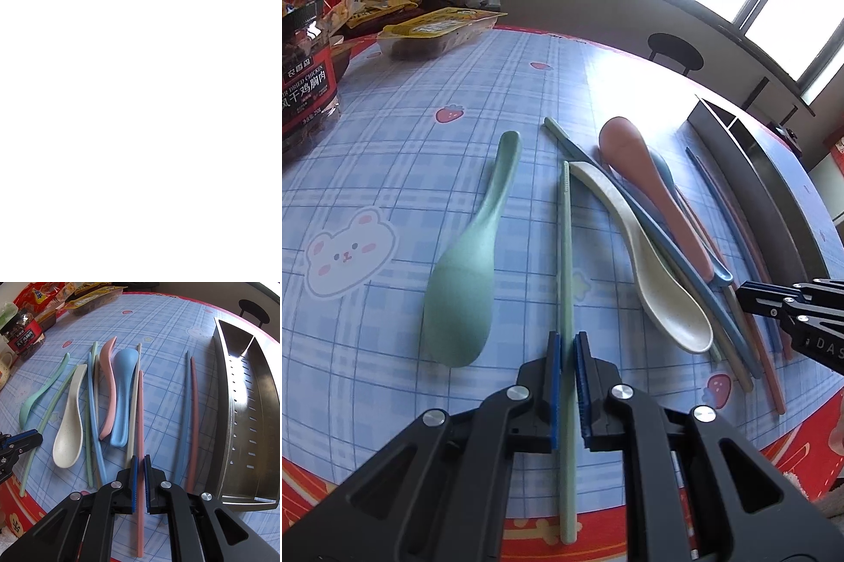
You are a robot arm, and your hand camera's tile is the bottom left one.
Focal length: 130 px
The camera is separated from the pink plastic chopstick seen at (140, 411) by 0.144 m.
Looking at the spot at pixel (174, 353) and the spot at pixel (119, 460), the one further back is the spot at pixel (174, 353).
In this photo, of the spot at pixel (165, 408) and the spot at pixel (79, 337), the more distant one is the spot at pixel (79, 337).
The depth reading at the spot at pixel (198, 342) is 0.181 m.
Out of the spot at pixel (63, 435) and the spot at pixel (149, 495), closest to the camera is the spot at pixel (149, 495).
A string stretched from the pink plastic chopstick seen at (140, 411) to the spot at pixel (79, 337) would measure 0.225 m.
